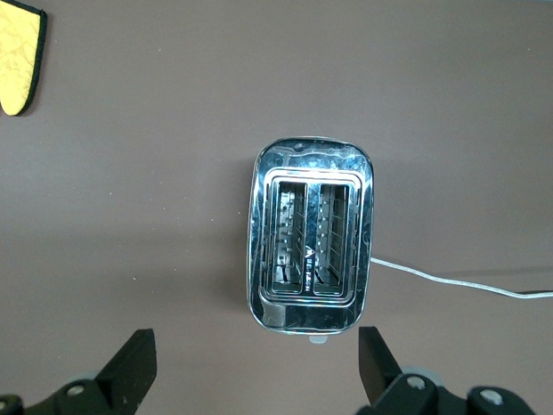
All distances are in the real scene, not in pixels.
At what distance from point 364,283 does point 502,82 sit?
0.46m

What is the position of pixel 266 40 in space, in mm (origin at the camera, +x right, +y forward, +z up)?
(-17, 597, 291)

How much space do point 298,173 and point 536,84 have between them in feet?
1.66

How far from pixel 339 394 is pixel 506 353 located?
0.32m

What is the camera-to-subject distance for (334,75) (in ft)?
1.97

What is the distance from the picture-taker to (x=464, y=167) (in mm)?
610

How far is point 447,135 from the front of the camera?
607 millimetres

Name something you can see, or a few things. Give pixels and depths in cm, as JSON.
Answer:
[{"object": "toaster", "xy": [313, 234], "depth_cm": 43.3}]

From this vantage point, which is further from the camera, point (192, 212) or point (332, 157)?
point (192, 212)

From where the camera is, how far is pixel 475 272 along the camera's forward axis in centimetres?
61.9

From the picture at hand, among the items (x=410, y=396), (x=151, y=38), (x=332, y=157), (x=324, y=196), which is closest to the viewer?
(x=410, y=396)

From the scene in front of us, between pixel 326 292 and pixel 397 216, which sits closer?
pixel 326 292

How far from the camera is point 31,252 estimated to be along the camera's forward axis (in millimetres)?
604

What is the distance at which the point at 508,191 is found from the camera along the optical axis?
61.3 cm

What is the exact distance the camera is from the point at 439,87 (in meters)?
0.60

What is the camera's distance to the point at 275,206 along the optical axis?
42.7 cm

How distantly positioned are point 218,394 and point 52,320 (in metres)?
0.33

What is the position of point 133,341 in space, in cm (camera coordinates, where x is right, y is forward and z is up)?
(-5.8, 13.9, -5.4)
